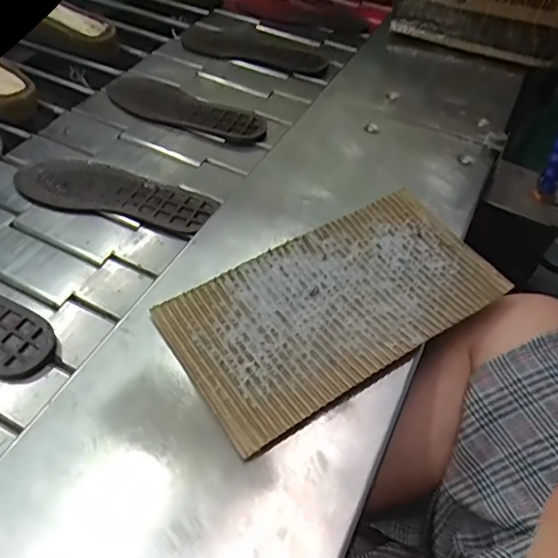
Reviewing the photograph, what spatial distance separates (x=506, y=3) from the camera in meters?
0.716

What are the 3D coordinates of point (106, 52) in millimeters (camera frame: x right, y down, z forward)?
(-274, -360, 833)

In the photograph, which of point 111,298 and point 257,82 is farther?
point 257,82

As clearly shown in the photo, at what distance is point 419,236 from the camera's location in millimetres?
540

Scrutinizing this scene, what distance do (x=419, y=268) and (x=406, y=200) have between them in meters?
0.087

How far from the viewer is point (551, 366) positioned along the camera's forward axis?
0.461 meters

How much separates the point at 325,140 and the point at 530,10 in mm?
349

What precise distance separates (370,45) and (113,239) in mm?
522

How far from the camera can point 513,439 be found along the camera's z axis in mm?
455

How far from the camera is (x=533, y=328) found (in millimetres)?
521

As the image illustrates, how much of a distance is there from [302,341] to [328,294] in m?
0.061

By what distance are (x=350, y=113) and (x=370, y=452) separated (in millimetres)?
453

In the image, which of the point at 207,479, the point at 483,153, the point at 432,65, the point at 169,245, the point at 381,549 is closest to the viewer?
the point at 207,479

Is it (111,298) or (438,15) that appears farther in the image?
(438,15)

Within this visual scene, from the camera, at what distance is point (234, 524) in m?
0.360

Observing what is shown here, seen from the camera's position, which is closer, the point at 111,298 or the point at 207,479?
the point at 207,479

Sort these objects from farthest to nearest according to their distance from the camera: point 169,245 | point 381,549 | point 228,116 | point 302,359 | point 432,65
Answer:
point 432,65
point 228,116
point 169,245
point 381,549
point 302,359

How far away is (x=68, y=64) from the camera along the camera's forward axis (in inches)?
34.91

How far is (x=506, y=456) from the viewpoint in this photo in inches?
17.93

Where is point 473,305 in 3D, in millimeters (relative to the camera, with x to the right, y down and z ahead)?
(181, 25, 488)

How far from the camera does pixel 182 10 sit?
3.083 feet

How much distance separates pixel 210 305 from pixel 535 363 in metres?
0.293

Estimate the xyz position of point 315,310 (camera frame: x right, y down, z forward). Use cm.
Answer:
(3.3, 2.9, 47.4)
